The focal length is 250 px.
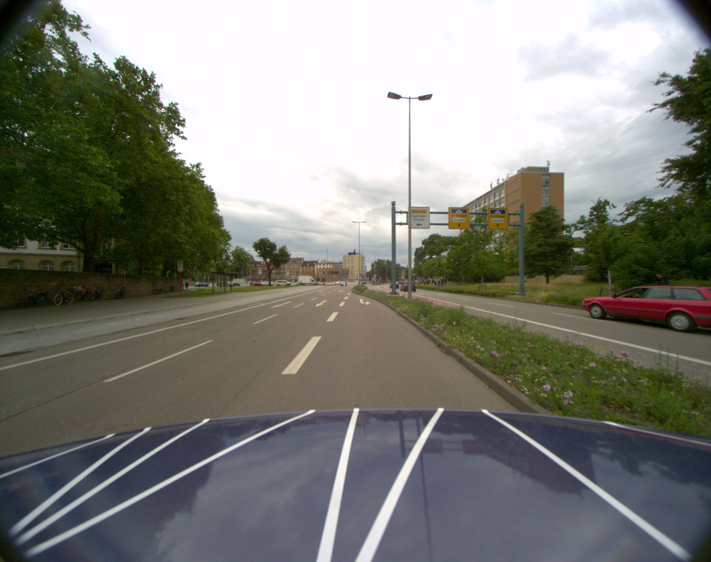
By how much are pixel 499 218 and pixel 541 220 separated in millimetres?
19650

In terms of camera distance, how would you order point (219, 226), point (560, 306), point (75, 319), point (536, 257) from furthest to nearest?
1. point (536, 257)
2. point (219, 226)
3. point (560, 306)
4. point (75, 319)

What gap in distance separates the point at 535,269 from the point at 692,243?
14.4 meters

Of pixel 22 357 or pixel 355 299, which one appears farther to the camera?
pixel 355 299

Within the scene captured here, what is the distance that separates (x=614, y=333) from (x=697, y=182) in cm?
1551

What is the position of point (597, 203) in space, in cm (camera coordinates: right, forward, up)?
(3028, 3142, 1011)

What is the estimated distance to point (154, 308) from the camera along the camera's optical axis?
15.8 m

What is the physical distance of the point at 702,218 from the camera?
70.8 ft

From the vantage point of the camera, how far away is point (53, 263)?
39413mm

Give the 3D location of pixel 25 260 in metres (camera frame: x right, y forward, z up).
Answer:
(-49.73, 37.41, 3.52)

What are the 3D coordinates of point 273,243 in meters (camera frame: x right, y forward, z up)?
(-18.10, 53.89, 8.70)

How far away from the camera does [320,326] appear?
382 inches

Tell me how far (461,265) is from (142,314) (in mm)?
50969

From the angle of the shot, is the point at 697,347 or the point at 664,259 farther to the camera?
the point at 664,259

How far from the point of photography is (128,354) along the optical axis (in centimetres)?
648

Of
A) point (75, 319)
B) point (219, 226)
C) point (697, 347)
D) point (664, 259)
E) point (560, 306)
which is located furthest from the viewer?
point (219, 226)

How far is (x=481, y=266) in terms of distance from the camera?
87.2 ft

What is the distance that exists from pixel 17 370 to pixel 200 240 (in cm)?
2239

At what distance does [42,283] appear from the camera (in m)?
15.3

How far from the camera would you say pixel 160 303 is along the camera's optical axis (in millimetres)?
19012

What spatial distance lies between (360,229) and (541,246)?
28.1 m

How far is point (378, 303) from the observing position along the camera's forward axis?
18003mm

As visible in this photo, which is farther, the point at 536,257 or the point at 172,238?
the point at 536,257
